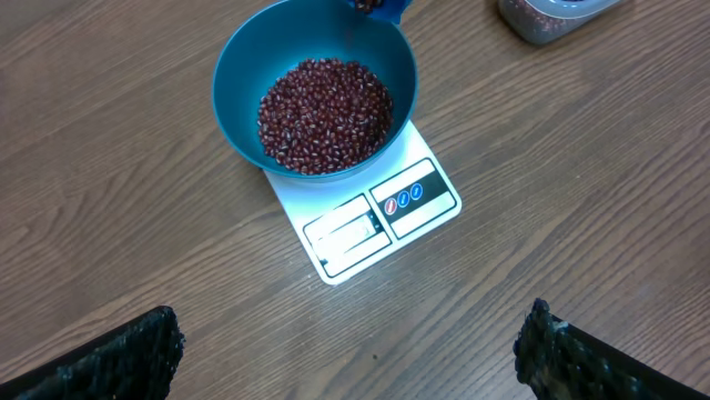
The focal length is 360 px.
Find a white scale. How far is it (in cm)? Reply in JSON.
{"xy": [358, 216], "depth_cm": 34.3}
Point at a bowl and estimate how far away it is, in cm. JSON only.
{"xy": [302, 29], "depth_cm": 33.4}
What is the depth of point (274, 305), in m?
0.343
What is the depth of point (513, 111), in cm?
38.2
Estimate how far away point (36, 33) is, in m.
0.445
